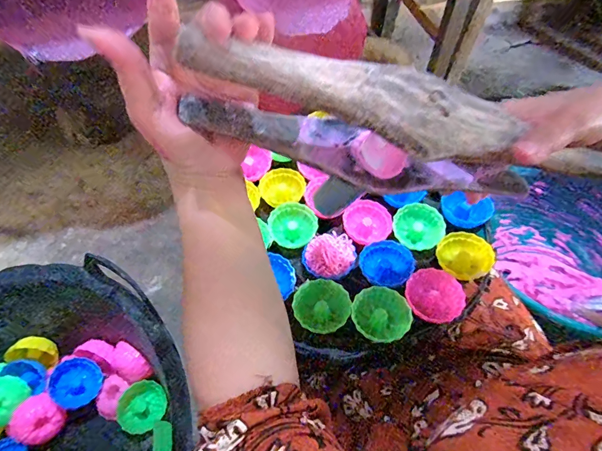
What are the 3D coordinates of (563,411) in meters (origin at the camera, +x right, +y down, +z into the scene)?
(0.181, 0.128, 0.261)

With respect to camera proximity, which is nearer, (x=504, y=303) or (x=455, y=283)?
(x=455, y=283)

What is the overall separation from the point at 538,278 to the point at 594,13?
1.03 m

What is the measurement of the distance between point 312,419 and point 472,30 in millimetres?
1000

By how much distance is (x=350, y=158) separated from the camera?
0.926 feet

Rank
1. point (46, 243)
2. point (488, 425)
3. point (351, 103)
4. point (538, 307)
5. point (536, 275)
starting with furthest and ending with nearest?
point (46, 243) > point (536, 275) > point (538, 307) > point (488, 425) > point (351, 103)

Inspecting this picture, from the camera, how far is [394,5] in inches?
49.62

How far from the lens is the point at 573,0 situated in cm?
124.9

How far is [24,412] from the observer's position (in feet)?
1.51

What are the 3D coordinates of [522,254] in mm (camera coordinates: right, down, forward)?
(513, 68, 879)

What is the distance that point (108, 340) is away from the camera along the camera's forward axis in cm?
51.7

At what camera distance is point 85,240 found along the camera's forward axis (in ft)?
3.04

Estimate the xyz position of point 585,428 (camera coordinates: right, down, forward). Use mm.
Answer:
(183, 131, 244)

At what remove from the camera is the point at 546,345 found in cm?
54.9

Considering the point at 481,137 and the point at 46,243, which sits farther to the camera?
the point at 46,243

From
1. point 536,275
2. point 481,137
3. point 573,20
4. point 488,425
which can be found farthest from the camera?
point 573,20

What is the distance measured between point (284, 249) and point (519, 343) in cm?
36.2

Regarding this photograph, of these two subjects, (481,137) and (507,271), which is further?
(507,271)

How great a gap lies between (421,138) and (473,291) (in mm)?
265

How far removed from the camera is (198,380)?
253mm

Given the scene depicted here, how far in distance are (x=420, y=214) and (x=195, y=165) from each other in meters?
0.32

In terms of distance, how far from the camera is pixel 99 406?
0.49 m

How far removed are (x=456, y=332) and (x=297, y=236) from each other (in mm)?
288
